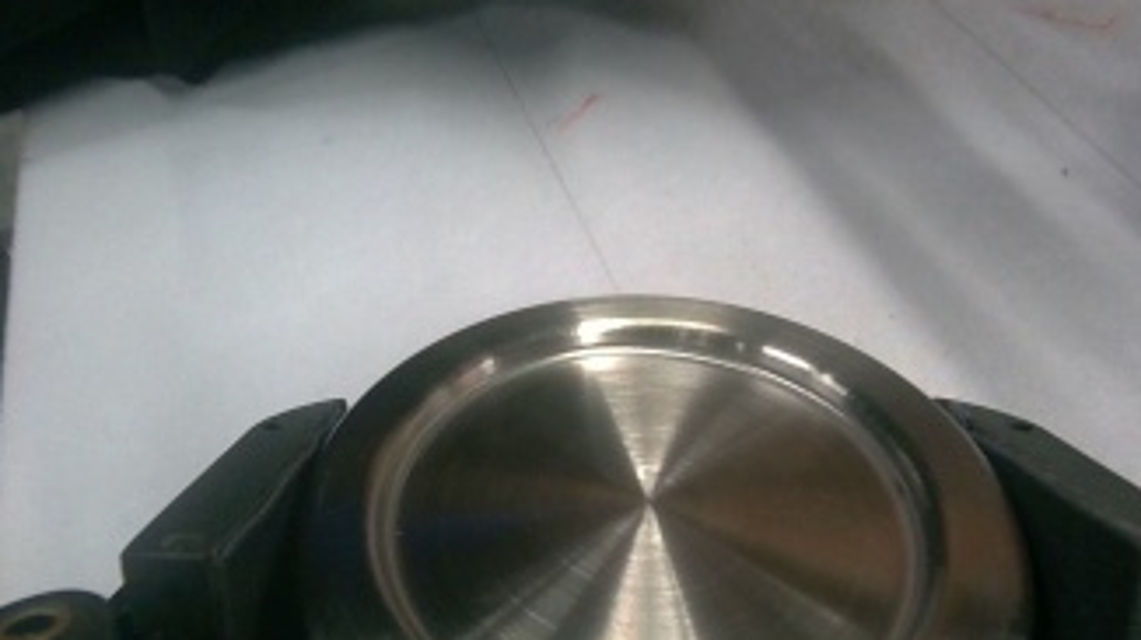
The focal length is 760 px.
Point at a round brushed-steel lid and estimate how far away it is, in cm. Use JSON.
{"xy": [666, 568], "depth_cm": 7.0}
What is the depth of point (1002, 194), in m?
0.14
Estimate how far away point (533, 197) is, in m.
0.14
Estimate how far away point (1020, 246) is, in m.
0.13
